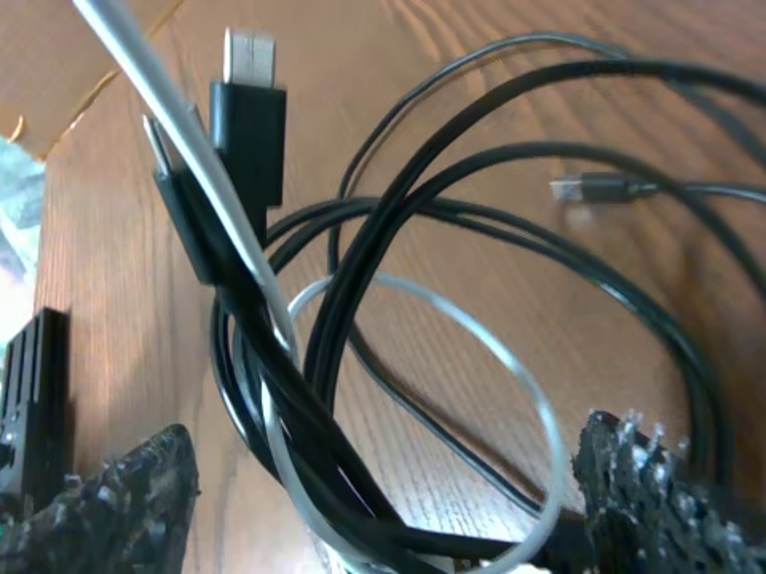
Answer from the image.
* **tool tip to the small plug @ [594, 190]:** 7.1 inches.
